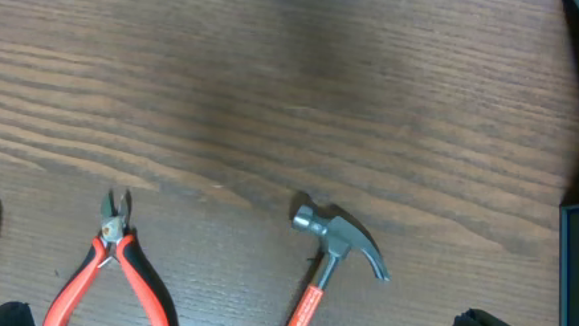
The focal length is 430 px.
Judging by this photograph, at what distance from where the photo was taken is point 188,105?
27.8 centimetres

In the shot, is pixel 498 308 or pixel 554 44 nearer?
pixel 498 308

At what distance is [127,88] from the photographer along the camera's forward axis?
10.84 inches

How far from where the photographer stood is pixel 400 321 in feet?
0.875

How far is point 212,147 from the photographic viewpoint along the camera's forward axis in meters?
0.274

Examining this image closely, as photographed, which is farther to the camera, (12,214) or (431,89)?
(431,89)

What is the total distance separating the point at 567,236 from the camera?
0.924 feet

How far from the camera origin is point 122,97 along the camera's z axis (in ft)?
0.898

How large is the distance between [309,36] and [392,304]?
7.13 inches

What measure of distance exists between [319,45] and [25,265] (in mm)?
236

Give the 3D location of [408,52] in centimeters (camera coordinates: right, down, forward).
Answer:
(7.9, -7.4, 30.1)

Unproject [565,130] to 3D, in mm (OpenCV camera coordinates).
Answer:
(181, -21, 302)

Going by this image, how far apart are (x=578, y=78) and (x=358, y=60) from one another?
0.149 meters

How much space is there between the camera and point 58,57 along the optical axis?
0.274 meters

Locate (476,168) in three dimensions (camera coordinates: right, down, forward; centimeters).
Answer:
(12.0, 0.4, 29.0)

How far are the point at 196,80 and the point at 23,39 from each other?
0.121 metres

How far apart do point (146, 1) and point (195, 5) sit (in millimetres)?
34

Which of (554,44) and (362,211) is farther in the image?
(554,44)

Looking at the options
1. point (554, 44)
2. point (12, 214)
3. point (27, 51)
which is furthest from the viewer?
point (554, 44)

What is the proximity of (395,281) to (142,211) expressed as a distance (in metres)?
0.163

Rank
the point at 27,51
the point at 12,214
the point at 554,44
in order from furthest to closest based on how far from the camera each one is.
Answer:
the point at 554,44
the point at 27,51
the point at 12,214

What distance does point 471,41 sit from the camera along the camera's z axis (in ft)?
1.007

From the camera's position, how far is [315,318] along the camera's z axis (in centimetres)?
26.1
